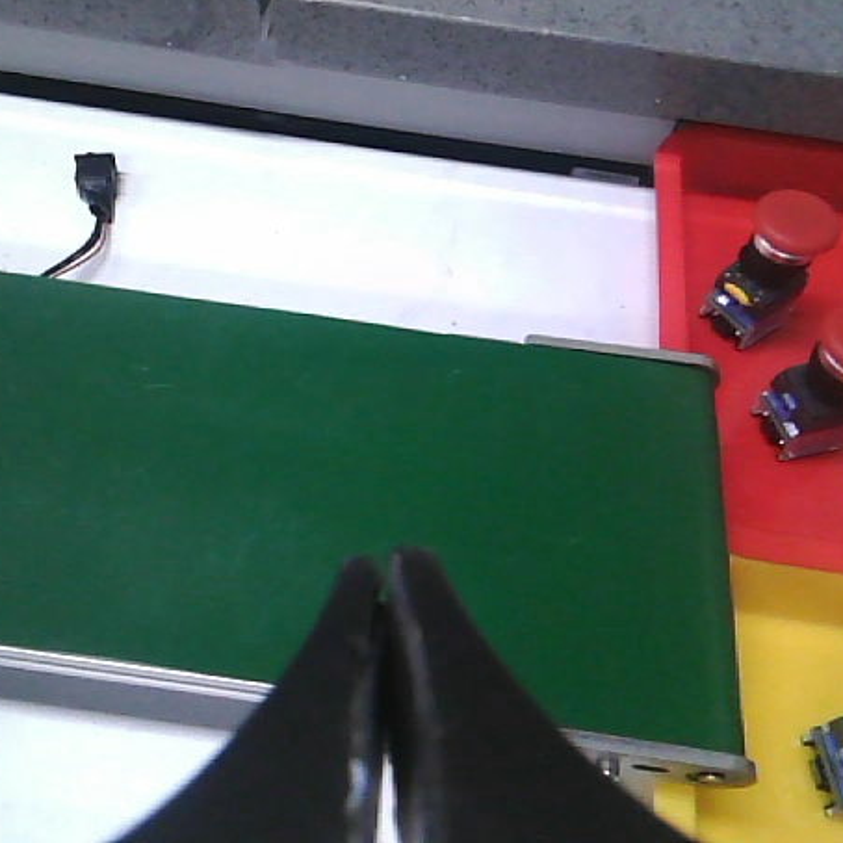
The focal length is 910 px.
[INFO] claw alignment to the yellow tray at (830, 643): right: 7.0 inches, down: 6.4 inches
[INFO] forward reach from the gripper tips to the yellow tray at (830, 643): 8.5 inches
